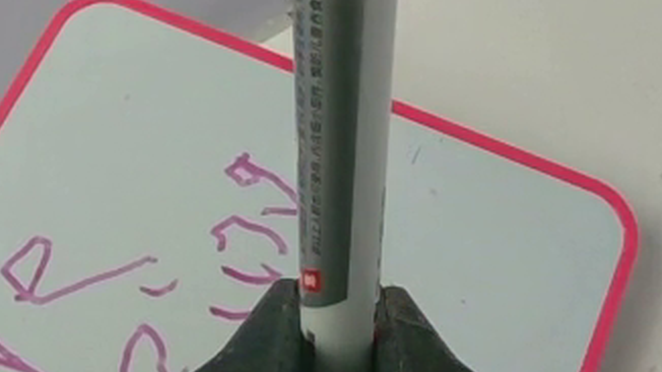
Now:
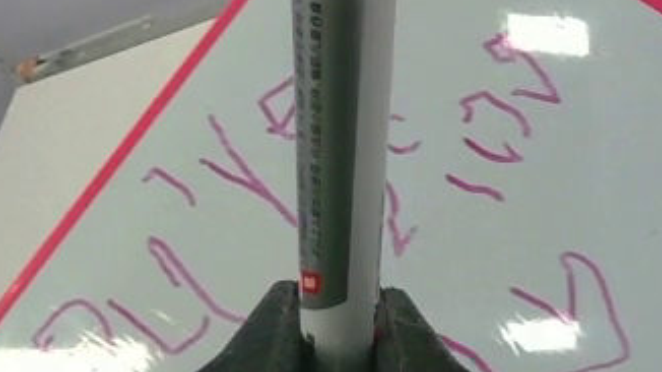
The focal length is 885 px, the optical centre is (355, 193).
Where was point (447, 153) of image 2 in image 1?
[206, 285]
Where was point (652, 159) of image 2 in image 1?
[408, 251]
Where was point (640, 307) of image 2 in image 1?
out of view
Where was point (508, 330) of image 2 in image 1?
out of view
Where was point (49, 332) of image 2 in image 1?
out of view
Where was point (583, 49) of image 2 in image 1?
hidden
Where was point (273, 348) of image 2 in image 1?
on the gripper
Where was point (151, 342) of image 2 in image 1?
out of view
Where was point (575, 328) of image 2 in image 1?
out of view
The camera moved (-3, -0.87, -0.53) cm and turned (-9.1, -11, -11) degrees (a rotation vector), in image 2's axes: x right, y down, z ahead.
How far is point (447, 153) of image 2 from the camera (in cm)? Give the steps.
In image 1: (206, 285)
Lens distortion: small
Without the rotation = (206, 285) rotated by (9.1, 11, 11) degrees = (376, 131)
Parallax in x = 376 − 447 = -71 px
Pixels from centre = 376 − 355 = 21 px
Depth = (focal length × move right − pixels from centre × move ahead) ÷ parallax = (885 × (-3) − 21 × (-0.53)) ÷ (-71) = (-2655 − (-11.13)) ÷ (-71) = -2643.87 ÷ (-71) = 37.2 cm
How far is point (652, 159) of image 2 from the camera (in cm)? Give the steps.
In image 1: (408, 251)
Lens distortion: small
Without the rotation = (408, 251) rotated by (9.1, 11, 11) degrees = (583, 136)
Parallax in x = 583 − 652 = -69 px
Pixels from centre = 583 − 355 = 228 px
Depth = (focal length × move right − pixels from centre × move ahead) ÷ parallax = (885 × (-3) − 228 × (-0.53)) ÷ (-69) = (-2655 − (-120.84)) ÷ (-69) = -2534.16 ÷ (-69) = 36.7 cm
